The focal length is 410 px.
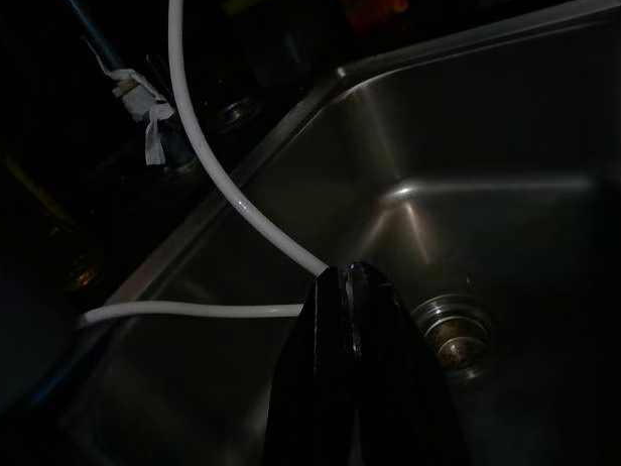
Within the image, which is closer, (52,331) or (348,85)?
(52,331)

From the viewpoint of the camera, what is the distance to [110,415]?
0.944 feet

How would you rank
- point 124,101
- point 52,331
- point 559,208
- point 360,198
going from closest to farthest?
point 52,331 < point 124,101 < point 559,208 < point 360,198

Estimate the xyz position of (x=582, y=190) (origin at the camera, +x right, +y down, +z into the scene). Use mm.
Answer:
(337, -53, 498)

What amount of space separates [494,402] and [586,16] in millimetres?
394

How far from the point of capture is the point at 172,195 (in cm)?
44.2

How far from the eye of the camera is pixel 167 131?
427mm

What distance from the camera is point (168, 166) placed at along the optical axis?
1.510 ft

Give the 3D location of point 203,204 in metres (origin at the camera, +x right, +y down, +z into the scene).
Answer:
(-0.111, -0.031, 0.428)

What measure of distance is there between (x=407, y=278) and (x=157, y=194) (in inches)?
12.62

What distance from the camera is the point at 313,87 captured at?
0.57 m

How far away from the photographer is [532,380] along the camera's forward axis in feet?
1.27

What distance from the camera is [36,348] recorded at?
27.7cm

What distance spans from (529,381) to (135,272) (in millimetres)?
384

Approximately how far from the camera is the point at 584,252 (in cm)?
45.4

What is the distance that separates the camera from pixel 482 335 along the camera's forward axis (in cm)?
44.3

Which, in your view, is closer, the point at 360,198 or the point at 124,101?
the point at 124,101

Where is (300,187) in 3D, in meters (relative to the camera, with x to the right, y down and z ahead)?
(-0.011, -0.057, 0.503)

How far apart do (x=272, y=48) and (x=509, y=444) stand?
1.750 feet

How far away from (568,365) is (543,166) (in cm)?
25.5

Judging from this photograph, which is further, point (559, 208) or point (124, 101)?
point (559, 208)

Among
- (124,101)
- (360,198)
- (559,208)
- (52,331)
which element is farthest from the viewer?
(360,198)

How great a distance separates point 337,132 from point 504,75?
0.692 feet
